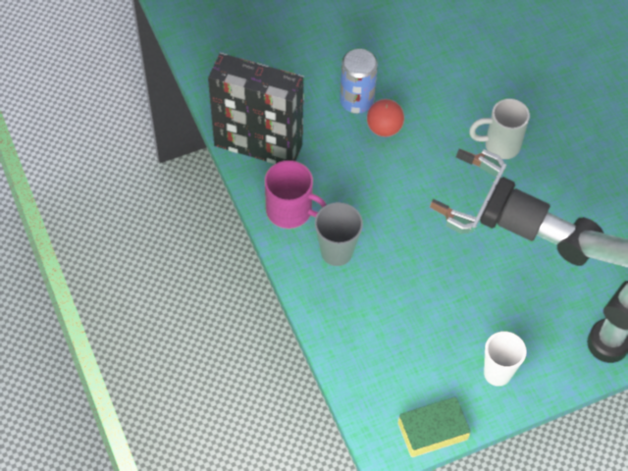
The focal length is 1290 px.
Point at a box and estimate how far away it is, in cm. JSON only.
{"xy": [256, 109], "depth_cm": 227.9}
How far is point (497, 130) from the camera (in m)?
2.361
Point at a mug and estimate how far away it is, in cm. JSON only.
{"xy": [289, 194], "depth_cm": 237.7}
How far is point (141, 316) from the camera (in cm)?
296.2
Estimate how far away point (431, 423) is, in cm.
212.5
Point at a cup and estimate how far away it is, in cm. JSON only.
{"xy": [338, 230], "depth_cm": 231.3}
